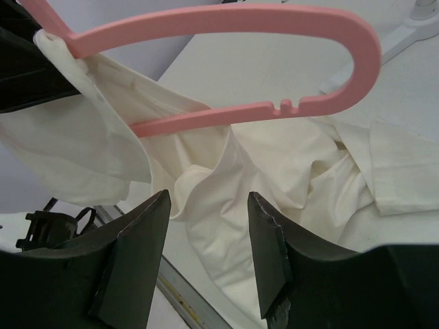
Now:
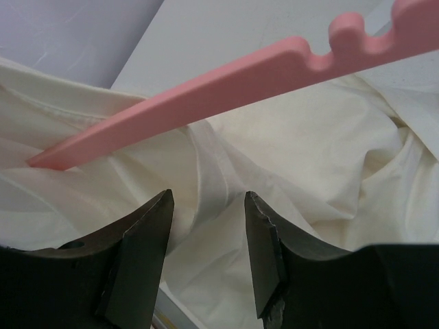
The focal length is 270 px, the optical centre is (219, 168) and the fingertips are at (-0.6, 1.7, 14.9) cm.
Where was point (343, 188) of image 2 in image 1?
[296, 184]
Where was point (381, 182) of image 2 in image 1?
[322, 181]
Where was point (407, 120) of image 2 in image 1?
[346, 144]
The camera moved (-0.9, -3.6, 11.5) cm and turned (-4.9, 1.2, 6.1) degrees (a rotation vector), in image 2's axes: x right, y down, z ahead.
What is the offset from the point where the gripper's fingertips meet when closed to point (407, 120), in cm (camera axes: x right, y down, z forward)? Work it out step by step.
Match in image 1: (346, 144)
Lens distortion: small
Without the rotation = (346, 144) rotated by (4.9, -1.2, -6.1) degrees = (336, 108)
Shift in x = 336 - 407 = -71 px
Pixels from centre = 336 - 219 = 117 px
Depth = (focal length × move right - pixels from centre × move ahead) / shift = (270 × (-0.9) - 117 × 11.5) / (-71) = (-243 - 1345.5) / (-71) = -1588.5 / (-71) = 22.4 cm
Right of the camera ≈ 15.9 cm
Down from the camera ≈ -4.1 cm
From the fingertips = (right, down, depth) - fingertips = (15.9, -4.1, 22.4) - (-0.6, 1.7, 14.9) = (16.5, -5.8, 7.5) cm
Would closing now pinch that exact spot? no
